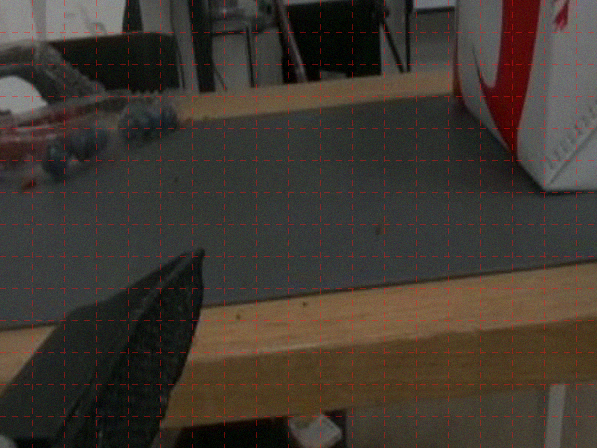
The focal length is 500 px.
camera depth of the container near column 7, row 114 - 52 centimeters
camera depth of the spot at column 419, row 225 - 25 centimeters
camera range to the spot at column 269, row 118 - 56 centimeters
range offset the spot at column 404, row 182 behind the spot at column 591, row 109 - 6 centimeters
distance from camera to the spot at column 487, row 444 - 122 centimeters
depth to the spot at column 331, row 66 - 266 centimeters
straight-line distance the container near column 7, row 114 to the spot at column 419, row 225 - 45 centimeters
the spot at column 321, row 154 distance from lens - 40 centimeters
